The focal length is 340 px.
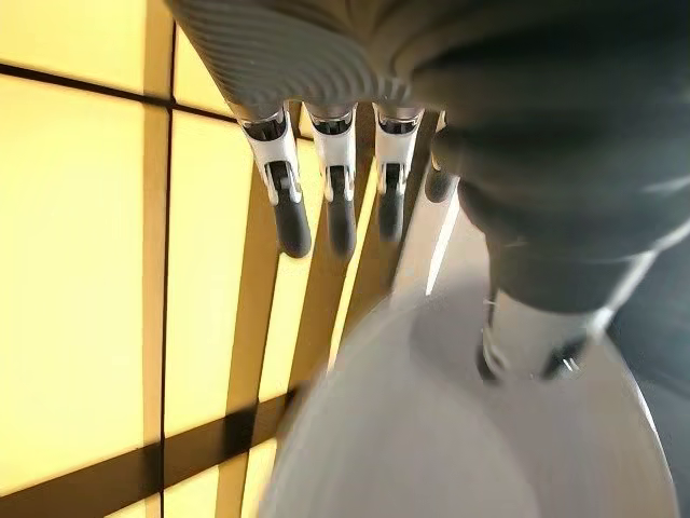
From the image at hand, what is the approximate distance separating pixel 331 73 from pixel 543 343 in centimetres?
9.6

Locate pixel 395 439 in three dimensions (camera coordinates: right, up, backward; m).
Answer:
(0.017, -0.065, -0.137)

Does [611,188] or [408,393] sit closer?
[611,188]

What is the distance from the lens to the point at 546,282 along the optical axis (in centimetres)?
7.8

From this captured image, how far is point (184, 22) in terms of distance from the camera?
0.227ft

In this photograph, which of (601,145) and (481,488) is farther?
(481,488)

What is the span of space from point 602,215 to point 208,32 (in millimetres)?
85

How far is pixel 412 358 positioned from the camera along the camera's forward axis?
0.480ft

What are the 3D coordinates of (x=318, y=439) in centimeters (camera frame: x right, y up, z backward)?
(-1.1, -5.4, -11.4)

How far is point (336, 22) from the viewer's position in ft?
0.201

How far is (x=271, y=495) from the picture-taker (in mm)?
102

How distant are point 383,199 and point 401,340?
8.0 centimetres

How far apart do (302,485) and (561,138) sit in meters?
0.116

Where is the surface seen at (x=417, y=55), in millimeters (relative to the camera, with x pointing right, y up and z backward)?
(11, 39, -60)

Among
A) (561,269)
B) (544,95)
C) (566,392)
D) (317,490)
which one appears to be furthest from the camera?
(566,392)

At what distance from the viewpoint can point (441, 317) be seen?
0.149m

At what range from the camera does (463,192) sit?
76 mm

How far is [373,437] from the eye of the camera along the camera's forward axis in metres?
0.133

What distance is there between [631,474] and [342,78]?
208 mm

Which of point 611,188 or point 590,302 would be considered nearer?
point 611,188

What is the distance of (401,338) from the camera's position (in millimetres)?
143

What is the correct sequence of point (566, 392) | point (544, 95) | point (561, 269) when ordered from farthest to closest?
point (566, 392) > point (561, 269) > point (544, 95)
